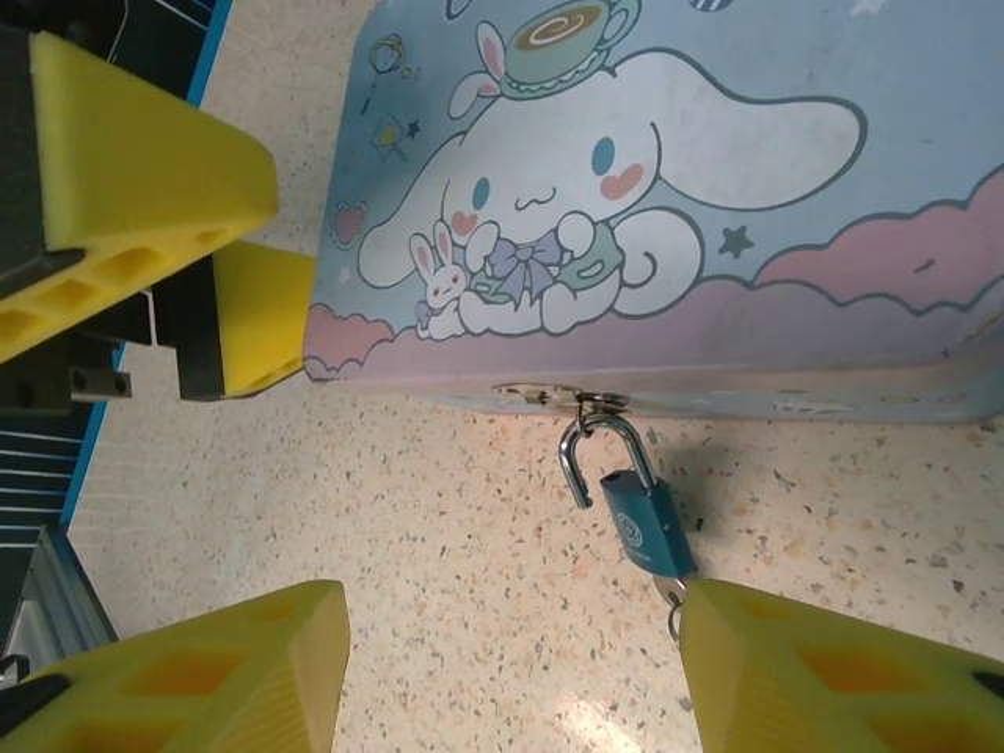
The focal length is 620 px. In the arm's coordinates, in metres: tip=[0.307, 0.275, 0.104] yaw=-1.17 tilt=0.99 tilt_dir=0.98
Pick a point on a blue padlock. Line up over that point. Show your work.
Blue padlock: pixel (642, 529)
Going straight down, the gripper lands at: (743, 595)
Gap right in the picture ≈ -0.015 m
Gap up in the picture ≈ 0.017 m
Picture right, in the arm's axes = (cos(yaw), sin(yaw)) = (cos(-1.17), sin(-1.17)) = (0.390, -0.921)
Picture up, in the arm's axes = (-sin(yaw), cos(yaw)) = (0.921, 0.390)
Move = gap right × picture right + gap up × picture up = -0.015 × (0.390, -0.921) + 0.017 × (0.921, 0.390) = (0.010, 0.020) m
Target = tip + move = (0.307, 0.275) + (0.010, 0.020) = (0.317, 0.295) m
Distance to move = √(0.010² + 0.020²) = 0.022 m
Lined up before moving (within 0.02 m)? 0.022 ≥ 0.02, so no
